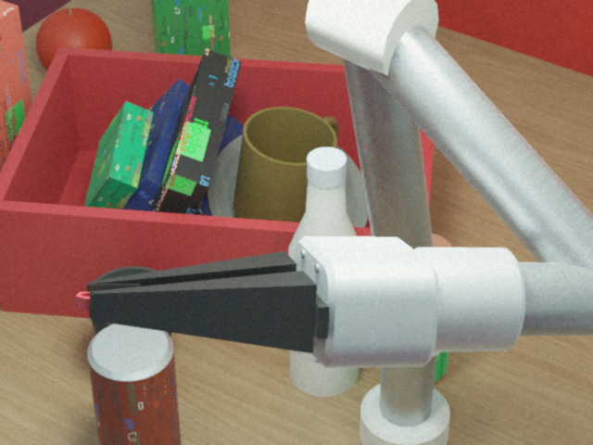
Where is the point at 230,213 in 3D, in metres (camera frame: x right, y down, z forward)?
(-0.061, -0.008, 1.322)

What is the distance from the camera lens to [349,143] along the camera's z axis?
4.740 feet

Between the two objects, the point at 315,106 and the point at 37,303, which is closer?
the point at 37,303

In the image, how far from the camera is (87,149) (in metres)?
1.491

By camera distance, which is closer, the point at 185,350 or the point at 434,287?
the point at 434,287

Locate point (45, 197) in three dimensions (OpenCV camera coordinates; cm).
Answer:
(-24.1, -2.4, 137.6)

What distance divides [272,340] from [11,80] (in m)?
0.748

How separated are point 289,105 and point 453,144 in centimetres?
58.8

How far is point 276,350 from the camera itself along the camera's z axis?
126.5cm

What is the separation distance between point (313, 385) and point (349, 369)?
3.4 cm

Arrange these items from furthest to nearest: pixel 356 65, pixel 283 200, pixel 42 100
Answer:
pixel 42 100, pixel 283 200, pixel 356 65

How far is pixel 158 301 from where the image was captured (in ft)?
2.495

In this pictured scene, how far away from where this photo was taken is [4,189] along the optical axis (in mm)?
1250

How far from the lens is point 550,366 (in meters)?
1.249

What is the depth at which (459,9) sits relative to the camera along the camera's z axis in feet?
5.434

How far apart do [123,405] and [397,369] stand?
0.212 m

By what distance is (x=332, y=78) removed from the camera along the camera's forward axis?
139.8 centimetres
